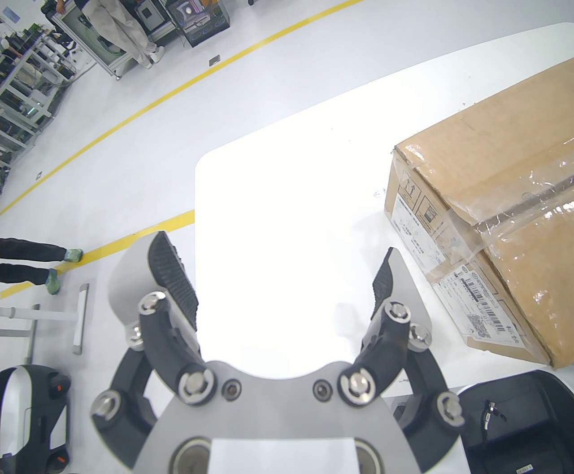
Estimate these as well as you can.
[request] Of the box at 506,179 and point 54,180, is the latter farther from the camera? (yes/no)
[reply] yes
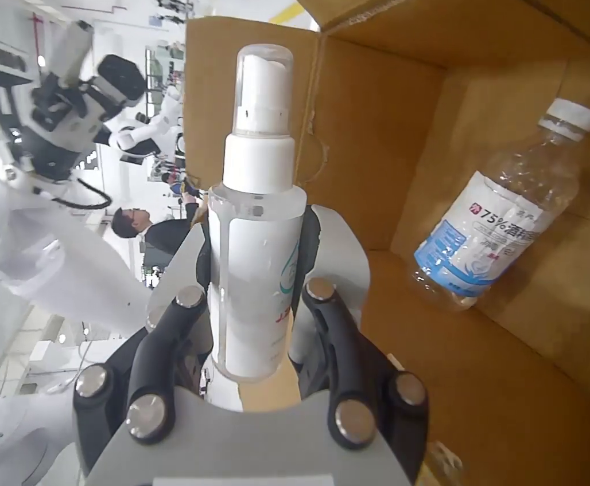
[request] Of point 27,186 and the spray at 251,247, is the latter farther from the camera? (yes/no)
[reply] no
